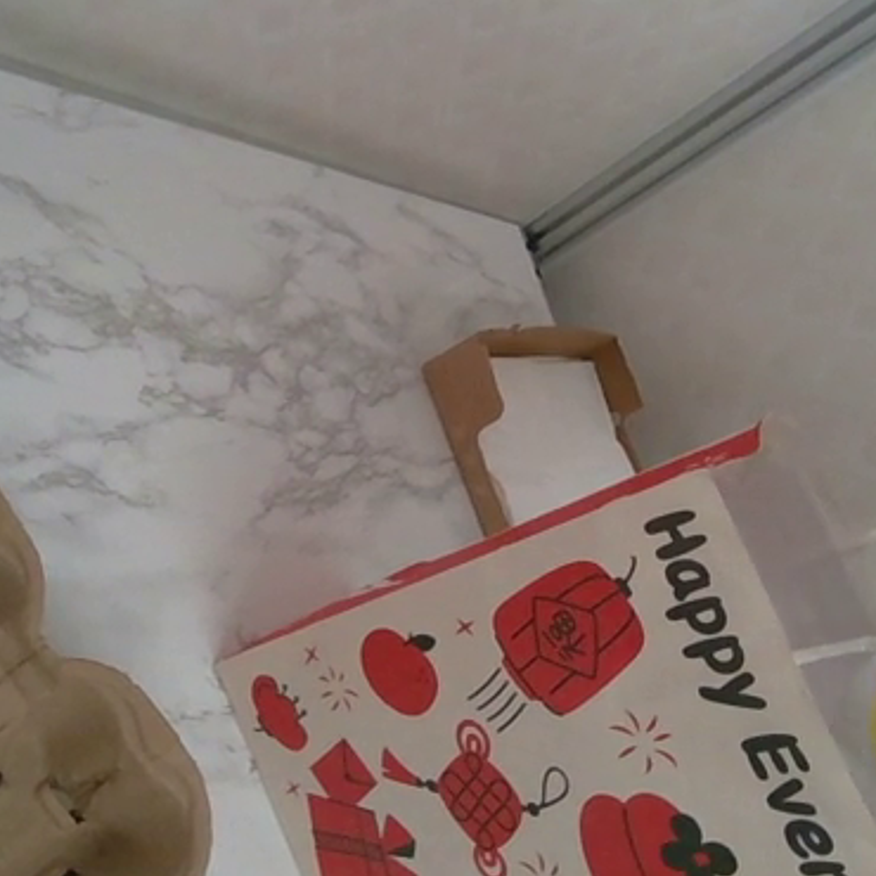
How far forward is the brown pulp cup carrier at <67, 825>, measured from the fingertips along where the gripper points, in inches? 6 inches
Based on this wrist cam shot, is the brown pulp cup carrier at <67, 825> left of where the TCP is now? Yep
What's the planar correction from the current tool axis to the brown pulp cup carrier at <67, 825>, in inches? Left by 5 inches; down by 10 inches
